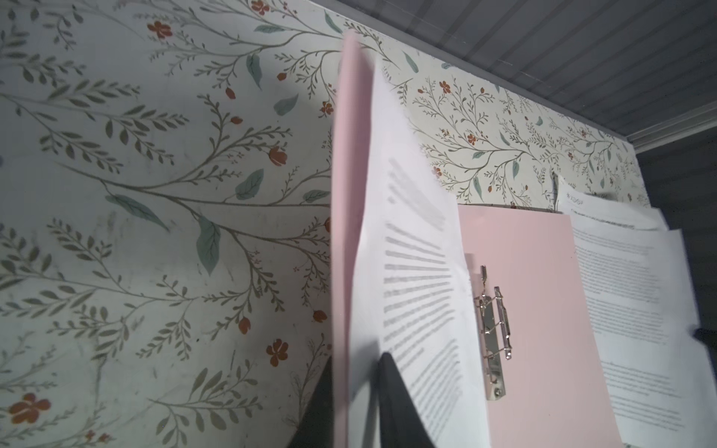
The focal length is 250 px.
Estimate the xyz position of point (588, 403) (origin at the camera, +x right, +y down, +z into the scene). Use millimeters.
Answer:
(281, 205, 307)

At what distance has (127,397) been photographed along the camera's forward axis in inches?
5.93

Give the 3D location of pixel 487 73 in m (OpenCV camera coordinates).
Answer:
(0.212, -0.234, 0.416)

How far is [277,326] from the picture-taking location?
0.193 m

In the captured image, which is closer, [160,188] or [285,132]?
[160,188]

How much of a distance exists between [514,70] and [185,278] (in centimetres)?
55.5

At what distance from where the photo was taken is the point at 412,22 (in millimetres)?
353

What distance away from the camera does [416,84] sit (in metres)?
0.320

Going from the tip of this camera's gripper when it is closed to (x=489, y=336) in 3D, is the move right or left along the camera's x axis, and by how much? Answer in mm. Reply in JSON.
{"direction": "right", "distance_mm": 141}

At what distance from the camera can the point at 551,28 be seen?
1.206ft

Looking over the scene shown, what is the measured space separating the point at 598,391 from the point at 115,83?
577 mm

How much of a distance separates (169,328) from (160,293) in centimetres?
2.2

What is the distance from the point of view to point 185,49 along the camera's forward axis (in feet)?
0.679

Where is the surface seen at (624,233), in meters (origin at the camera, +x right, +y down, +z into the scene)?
(0.502, 0.016, 0.474)

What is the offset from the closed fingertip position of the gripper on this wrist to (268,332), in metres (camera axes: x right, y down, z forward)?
(-0.067, 0.026, 0.096)

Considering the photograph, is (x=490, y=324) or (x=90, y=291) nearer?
(x=90, y=291)

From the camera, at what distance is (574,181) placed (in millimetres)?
446

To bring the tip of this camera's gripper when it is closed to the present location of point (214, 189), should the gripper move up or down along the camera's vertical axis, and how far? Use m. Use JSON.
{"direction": "up", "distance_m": 0.076}

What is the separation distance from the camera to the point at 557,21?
1.170ft

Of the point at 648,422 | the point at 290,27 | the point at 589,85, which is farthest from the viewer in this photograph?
the point at 589,85

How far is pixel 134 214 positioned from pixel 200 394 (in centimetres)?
12.1

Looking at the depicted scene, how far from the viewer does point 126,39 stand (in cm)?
19.0

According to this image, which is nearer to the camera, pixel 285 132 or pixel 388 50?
pixel 285 132

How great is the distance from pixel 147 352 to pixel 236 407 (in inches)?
2.63

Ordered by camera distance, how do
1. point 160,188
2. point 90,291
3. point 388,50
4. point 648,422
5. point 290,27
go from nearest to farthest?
point 90,291
point 160,188
point 290,27
point 388,50
point 648,422

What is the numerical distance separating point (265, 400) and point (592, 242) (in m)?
0.529

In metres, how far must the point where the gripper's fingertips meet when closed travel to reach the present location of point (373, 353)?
0.008
